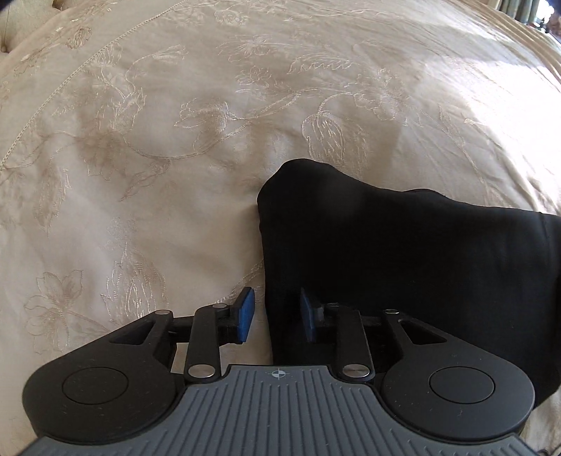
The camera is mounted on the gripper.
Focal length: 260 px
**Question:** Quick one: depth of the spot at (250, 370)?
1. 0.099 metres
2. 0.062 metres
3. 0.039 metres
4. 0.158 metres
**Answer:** 2

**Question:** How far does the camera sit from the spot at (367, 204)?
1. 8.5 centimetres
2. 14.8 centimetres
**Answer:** 2

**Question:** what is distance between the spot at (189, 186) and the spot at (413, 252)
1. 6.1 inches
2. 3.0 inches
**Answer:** 1

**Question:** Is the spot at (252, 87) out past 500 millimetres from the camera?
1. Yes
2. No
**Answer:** 2

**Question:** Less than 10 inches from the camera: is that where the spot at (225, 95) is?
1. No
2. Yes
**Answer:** 2

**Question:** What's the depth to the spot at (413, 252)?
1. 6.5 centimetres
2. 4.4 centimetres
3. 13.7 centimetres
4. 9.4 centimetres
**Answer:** 3

